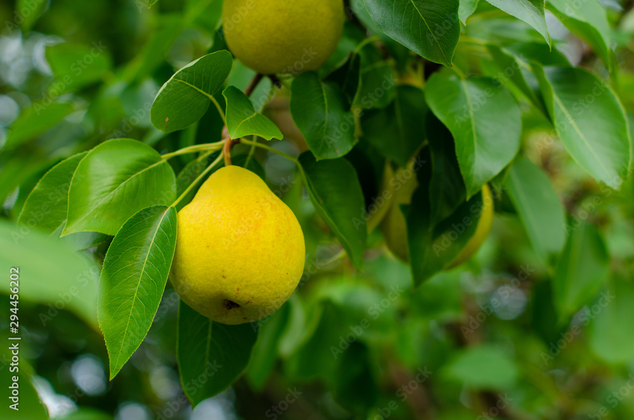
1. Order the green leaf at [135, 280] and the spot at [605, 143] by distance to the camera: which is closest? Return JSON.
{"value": "green leaf at [135, 280]"}
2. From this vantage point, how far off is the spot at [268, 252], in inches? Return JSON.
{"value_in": 14.5}
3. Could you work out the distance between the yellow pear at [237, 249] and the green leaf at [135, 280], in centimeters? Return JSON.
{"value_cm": 5.3}
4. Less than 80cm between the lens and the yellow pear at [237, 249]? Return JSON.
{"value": true}
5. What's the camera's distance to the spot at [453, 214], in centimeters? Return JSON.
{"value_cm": 46.8}
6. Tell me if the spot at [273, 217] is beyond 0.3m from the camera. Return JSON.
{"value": true}
